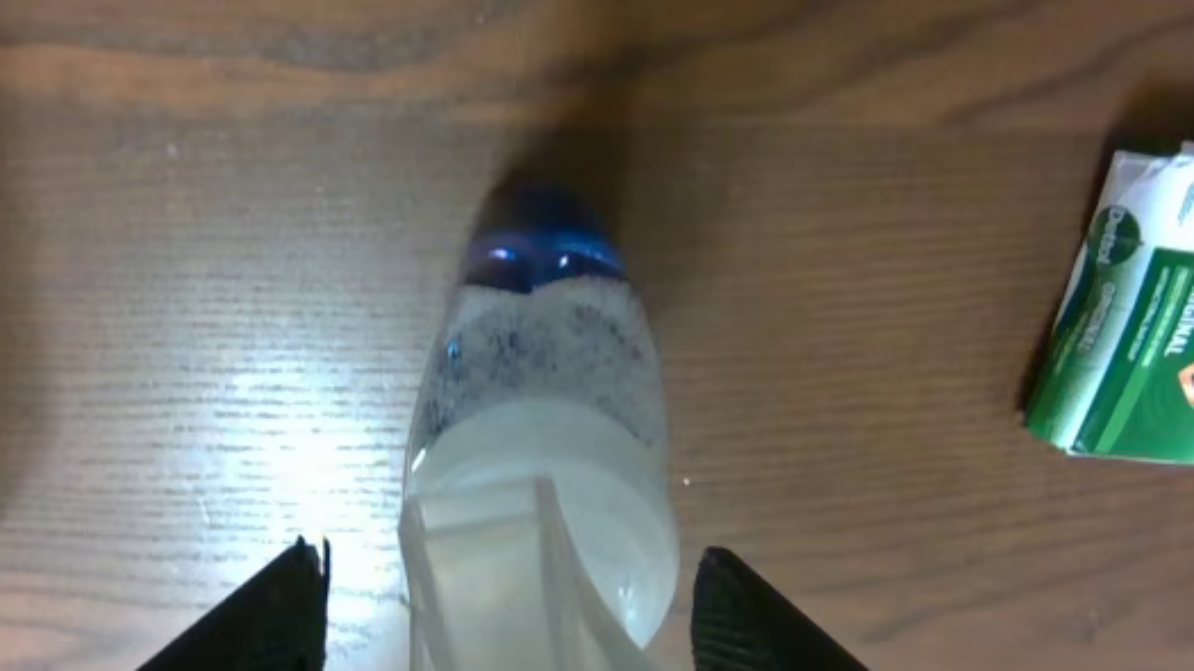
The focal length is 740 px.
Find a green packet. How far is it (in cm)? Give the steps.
Pixel: (1140, 378)
Opposite edges: (1134, 155), (1134, 458)
Span in pixels = 458 - 155 = 303 px
True span: about 8.5 cm
Distance from the camera = focal length * true span / span in pixels = 740 * 8.5 / 303 = 20.8 cm
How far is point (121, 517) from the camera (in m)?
0.249
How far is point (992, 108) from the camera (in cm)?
20.6
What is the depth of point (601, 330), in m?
0.138
